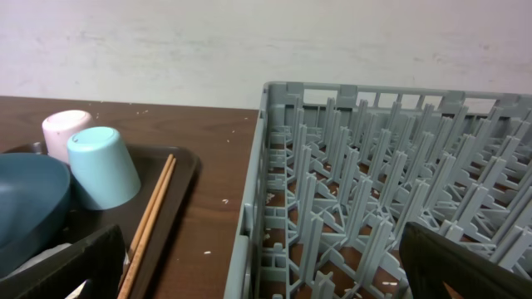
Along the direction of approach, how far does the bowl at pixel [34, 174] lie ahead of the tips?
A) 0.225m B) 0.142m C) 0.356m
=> A
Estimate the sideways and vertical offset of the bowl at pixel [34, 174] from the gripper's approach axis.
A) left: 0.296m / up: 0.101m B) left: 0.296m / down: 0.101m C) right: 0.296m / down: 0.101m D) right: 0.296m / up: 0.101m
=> B
